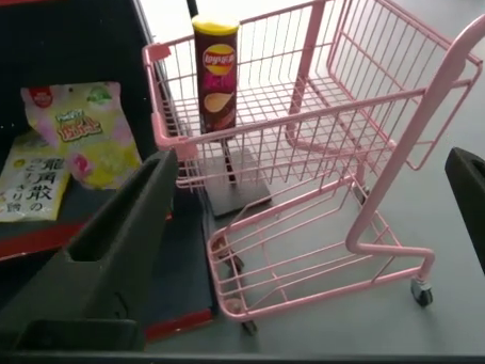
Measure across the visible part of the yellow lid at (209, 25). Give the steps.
Real span ≈ 6.5 cm
Edge pixels: (192, 23), (238, 29)
Span in pixels = √((238 − 192)² + (29 − 23)²) = 46 px
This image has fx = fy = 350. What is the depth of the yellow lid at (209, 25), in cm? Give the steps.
Distance = focal length × real span / span in pixels = 350 × 6.5 / 46 = 49.5 cm
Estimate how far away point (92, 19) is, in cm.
68.5
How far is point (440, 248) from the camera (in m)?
1.175
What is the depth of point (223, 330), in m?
0.999
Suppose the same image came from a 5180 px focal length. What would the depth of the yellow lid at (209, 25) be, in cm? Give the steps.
Distance = focal length × real span / span in pixels = 5180 × 6.5 / 46 = 732.0 cm
